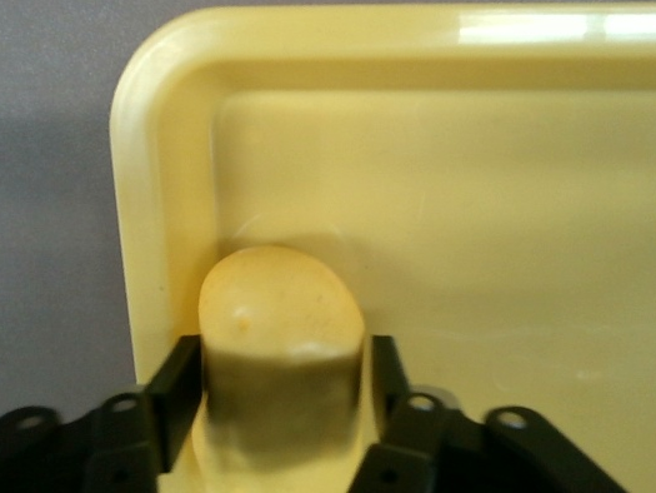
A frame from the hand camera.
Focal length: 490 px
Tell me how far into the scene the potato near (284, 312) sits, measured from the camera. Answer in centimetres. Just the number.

15.2

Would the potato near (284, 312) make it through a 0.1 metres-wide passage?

Yes

